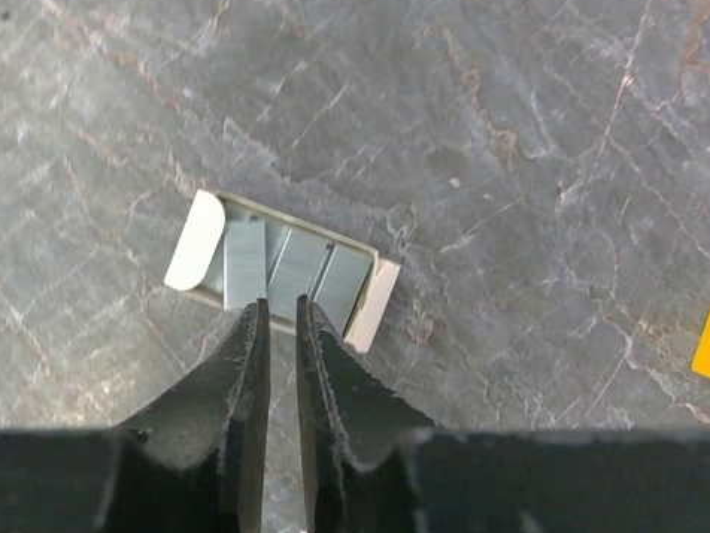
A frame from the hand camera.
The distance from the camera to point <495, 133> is two hundred seventeen millimetres.
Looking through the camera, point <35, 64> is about one hundred eighty-three millimetres away.
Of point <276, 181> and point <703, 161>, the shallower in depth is point <276, 181>.
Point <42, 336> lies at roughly one hundred ninety-four millimetres from the camera.
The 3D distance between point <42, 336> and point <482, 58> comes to one hundred sixty-seven millimetres.
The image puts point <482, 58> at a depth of two hundred twelve millimetres.
